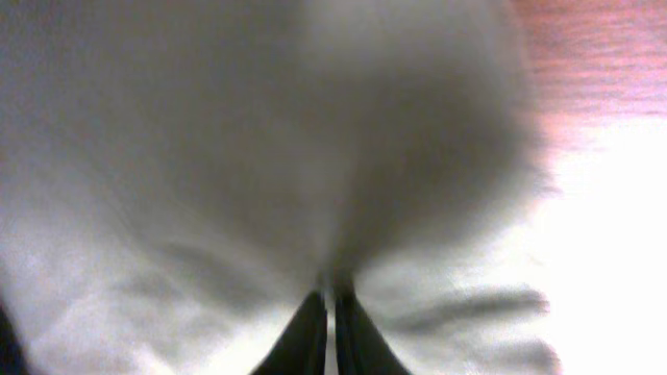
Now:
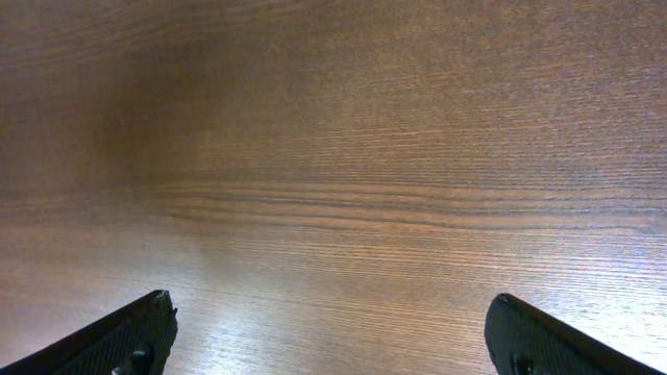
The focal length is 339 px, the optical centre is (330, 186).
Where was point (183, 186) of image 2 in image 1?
[53, 115]
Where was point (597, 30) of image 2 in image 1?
out of view
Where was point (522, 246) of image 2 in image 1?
out of view
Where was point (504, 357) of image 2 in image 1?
on the gripper
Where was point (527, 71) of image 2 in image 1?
out of view
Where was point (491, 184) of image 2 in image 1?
out of view
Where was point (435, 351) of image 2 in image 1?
out of view
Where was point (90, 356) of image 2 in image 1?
on the gripper
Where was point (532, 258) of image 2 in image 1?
out of view
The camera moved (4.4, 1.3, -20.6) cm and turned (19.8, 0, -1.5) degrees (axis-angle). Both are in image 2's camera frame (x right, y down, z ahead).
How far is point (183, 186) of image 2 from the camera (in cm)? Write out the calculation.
Match in image 1: (53, 115)
Lens distortion: small
Corrected for the turn = (53, 115) rotated by (-19.8, 0, 1.5) degrees = (58, 226)
Shift in x = 58 - 183 = -125 px
Pixels from centre = 58 - 330 = -272 px
Depth = (focal length * move right - pixels from centre * move ahead) / shift = (339 * 4.4 - (-272) * (-20.6)) / (-125) = (1491.6 - 5603.2) / (-125) = -4111.6 / (-125) = 32.9 cm
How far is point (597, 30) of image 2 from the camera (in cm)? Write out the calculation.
Match in image 1: out of view, so can't triangulate
Estimated depth ~ 20.0 cm
